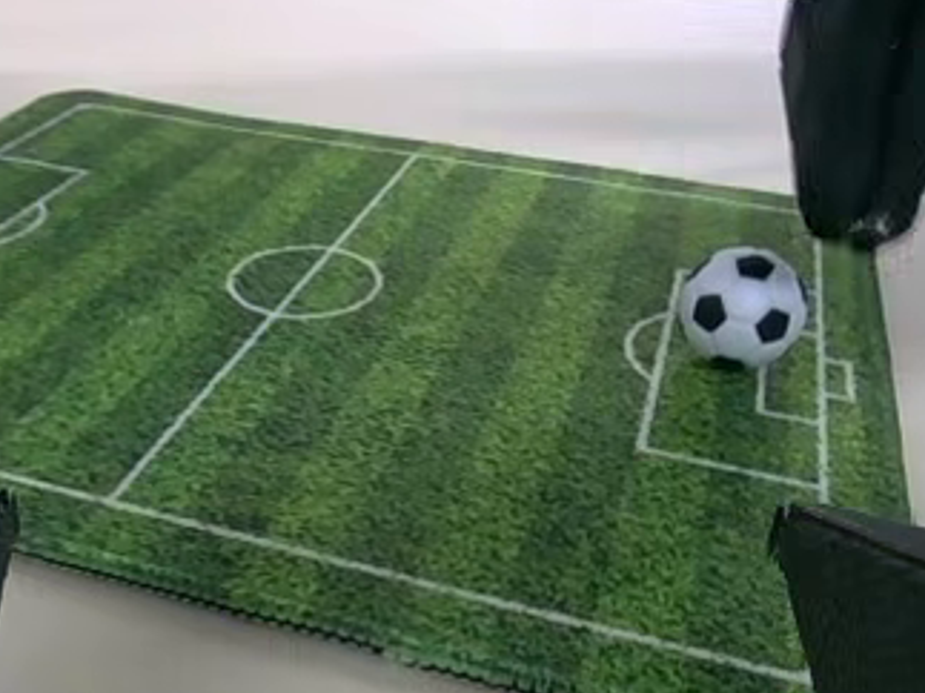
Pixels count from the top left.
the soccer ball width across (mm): 23
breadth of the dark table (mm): Not visible.
